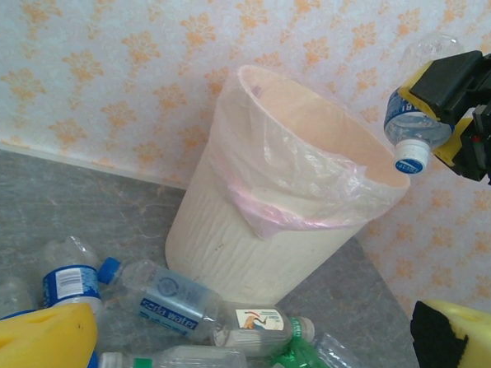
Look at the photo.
Which horizontal direction in the image must a gripper holding the green bottle seen at (301, 361) go to deliver it to the blue-labelled bottle seen at (147, 290), right or left? left
If a cursor that belongs on the green bottle seen at (301, 361) sat on the blue-labelled bottle seen at (147, 290) instead, which way would it be off, right or left? left
Suppose the photo is turned upside down. Does the blue label seen at (74, 280) end up nearer the top than the green bottle seen at (301, 361)? no
